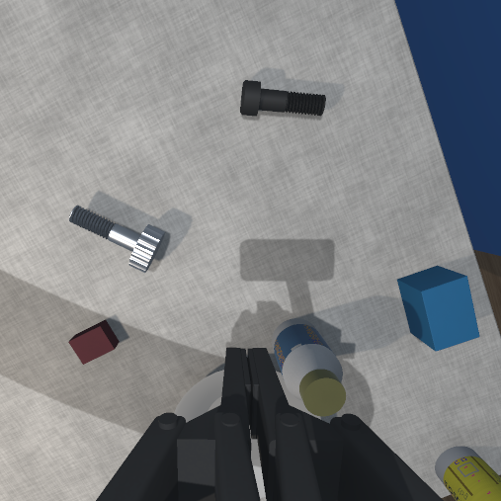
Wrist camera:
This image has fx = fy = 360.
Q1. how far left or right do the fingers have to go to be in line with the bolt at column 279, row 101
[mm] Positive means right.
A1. 36

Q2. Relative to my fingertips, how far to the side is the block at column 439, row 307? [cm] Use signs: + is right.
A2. 17.0

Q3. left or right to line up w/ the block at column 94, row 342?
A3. left

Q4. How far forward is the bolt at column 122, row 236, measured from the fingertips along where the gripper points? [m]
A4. 0.171

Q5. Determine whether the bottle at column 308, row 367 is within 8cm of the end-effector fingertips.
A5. no

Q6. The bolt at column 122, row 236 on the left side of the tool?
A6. yes

